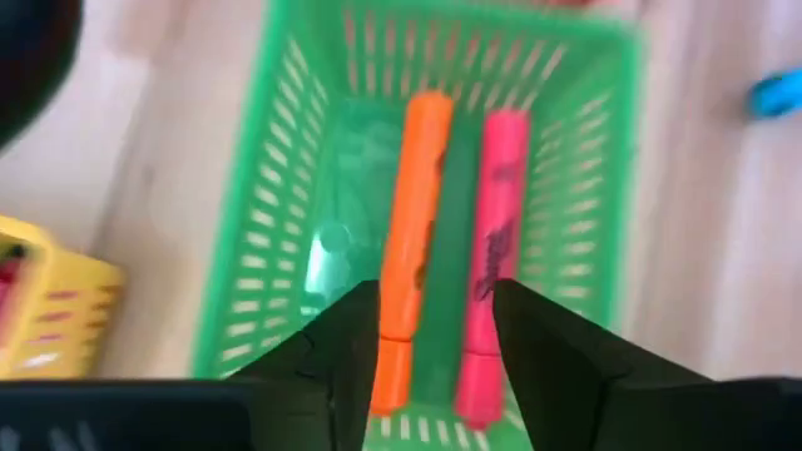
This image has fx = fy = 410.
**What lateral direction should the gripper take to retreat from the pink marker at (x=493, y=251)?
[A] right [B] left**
B

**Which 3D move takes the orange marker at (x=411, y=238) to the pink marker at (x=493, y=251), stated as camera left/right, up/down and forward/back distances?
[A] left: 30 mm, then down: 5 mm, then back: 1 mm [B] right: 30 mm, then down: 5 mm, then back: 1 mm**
B

